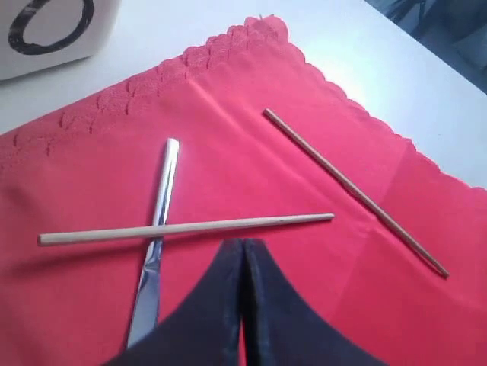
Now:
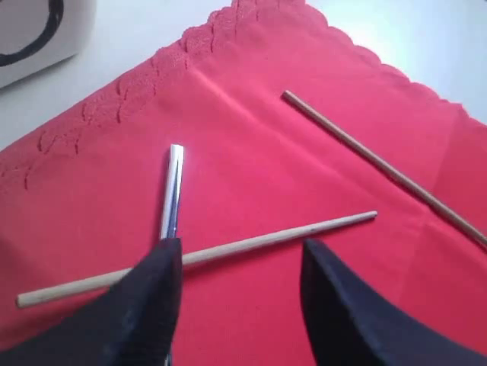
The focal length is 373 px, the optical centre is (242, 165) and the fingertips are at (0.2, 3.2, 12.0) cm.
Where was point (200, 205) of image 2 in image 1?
[189, 190]
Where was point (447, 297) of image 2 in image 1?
[386, 289]
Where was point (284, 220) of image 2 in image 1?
[258, 210]
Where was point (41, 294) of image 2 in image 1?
[58, 237]
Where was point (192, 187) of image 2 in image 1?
[183, 174]
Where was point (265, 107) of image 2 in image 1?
[248, 120]
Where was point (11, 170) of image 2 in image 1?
[36, 138]
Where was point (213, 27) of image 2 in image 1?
[210, 49]
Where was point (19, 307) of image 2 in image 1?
[40, 245]
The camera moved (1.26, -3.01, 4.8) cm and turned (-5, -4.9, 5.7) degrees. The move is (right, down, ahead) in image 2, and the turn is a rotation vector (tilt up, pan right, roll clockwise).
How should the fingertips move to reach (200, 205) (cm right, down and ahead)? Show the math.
Same point in image 1: (189, 190)
Lens distortion: small
Without the rotation = (189, 190) rotated by (5, 4.9, -5.7) degrees = (222, 161)
Parallax in y = 161 - 205 = -44 px
Pixels from centre = 161 - 165 = -4 px
Depth = (focal length * move down - pixels from centre * move ahead) / parallax = (373 * (-3.01) - (-4) * 4.8) / (-44) = (-1122.73 - (-19.2)) / (-44) = -1103.53 / (-44) = 25.1 cm
Right of the camera = (x - centre x) * depth / focal length = (200 - 242) * 25.1 / 373 = -2.8 cm
Down from the camera = (y - centre y) * depth / focal length = (205 - 165) * 25.1 / 373 = 2.7 cm
From the fingertips = (right, down, depth) - fingertips = (-2.8, 2.7, 25.1) - (0.2, 3.2, 12.0) = (-3.0, -0.5, 13.1) cm
If I closed now, would that point be between the fingertips? no
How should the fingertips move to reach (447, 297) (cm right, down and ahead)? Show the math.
Same point in image 1: (386, 289)
Lens distortion: small
Without the rotation = (386, 289) rotated by (5, 4.9, -5.7) degrees = (430, 241)
Parallax in y = 241 - 297 = -56 px
Pixels from centre = 241 - 165 = 76 px
Depth = (focal length * move down - pixels from centre * move ahead) / parallax = (373 * (-3.01) - 76 * 4.8) / (-56) = (-1122.73 - 364.8) / (-56) = -1487.53 / (-56) = 26.6 cm
Right of the camera ≈ 14.5 cm
Down from the camera ≈ 9.3 cm
From the fingertips = (right, down, depth) - fingertips = (14.5, 9.3, 26.6) - (0.2, 3.2, 12.0) = (14.3, 6.1, 14.6) cm
If I closed now, would that point be between the fingertips? no
